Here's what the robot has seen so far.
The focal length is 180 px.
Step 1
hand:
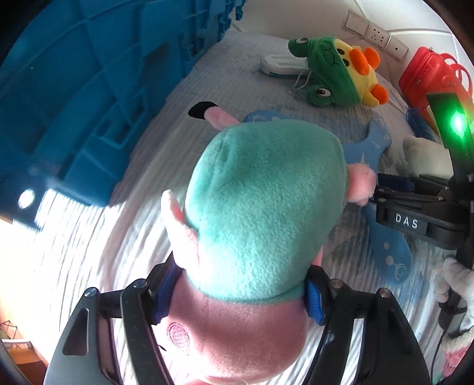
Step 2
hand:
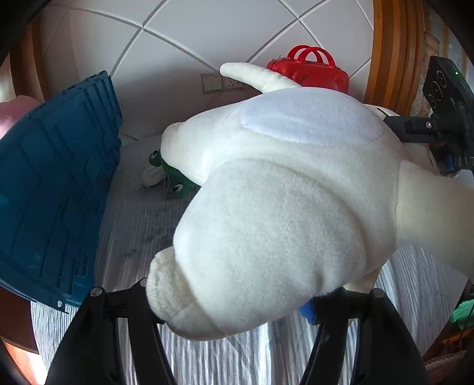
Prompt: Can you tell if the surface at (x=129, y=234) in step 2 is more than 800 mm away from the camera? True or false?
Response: false

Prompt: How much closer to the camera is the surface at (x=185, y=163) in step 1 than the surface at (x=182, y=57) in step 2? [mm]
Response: 315 mm

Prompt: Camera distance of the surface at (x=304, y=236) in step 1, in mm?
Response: around 74 mm

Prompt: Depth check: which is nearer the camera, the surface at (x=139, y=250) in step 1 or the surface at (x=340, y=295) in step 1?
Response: the surface at (x=340, y=295) in step 1

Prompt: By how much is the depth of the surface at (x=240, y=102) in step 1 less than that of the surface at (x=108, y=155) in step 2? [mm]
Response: 142 mm

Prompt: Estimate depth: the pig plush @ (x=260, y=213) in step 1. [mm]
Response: around 76 mm

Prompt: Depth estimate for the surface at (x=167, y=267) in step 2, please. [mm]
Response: around 69 mm

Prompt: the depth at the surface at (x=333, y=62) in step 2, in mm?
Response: around 420 mm

